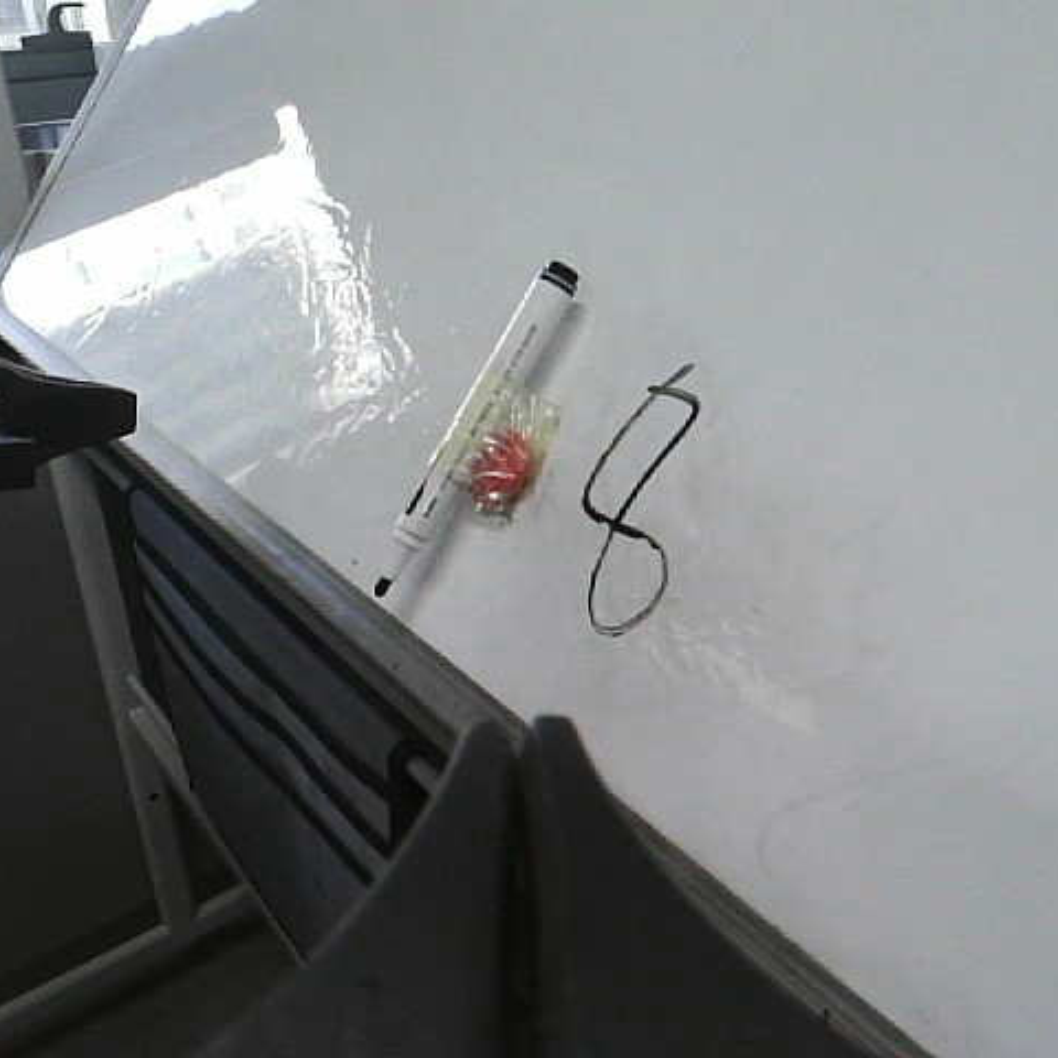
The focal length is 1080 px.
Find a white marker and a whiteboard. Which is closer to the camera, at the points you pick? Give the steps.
White marker: pixel (543, 307), depth ≈ 39.4 cm
Whiteboard: pixel (911, 704), depth ≈ 27.4 cm
Compare the depths: 27.4 < 39.4
Closer: whiteboard
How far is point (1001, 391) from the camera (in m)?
0.286
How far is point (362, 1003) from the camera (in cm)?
6.5
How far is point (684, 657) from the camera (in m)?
0.324
